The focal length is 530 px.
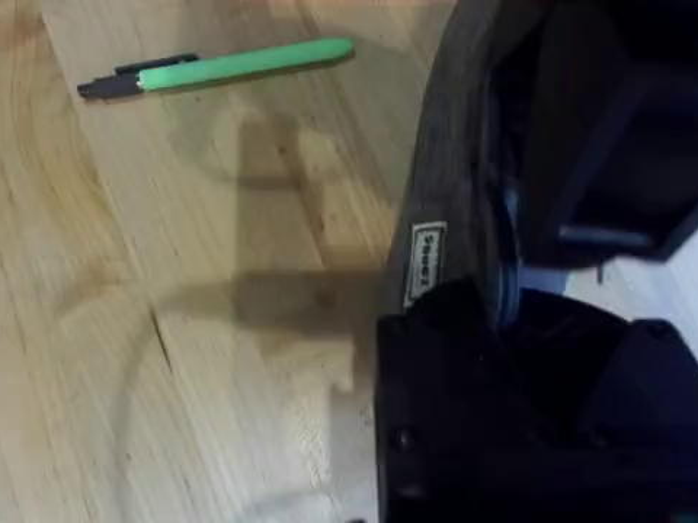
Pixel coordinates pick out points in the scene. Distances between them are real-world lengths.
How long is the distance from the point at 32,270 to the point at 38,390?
0.061 metres

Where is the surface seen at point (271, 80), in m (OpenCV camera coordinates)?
(-0.042, -0.098, 0.289)

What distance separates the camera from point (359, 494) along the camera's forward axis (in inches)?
10.10

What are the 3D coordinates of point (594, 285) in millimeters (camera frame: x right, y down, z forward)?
(124, 12, 265)

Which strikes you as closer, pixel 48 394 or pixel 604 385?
pixel 604 385

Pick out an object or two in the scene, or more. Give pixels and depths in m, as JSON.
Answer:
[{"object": "green pen", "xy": [218, 66], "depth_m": 0.283}]

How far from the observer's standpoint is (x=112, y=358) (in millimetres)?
272

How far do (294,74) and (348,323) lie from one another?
0.137 meters

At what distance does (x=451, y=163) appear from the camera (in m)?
0.194

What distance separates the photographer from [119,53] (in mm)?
296

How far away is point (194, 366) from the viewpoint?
269 mm

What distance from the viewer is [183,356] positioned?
0.270 m

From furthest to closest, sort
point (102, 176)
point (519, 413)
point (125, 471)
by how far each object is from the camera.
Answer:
point (102, 176), point (125, 471), point (519, 413)

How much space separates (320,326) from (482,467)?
163 millimetres

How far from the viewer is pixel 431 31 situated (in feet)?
0.948

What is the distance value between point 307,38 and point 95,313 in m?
0.184

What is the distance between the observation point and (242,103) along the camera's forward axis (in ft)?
0.945

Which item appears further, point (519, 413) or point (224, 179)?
point (224, 179)
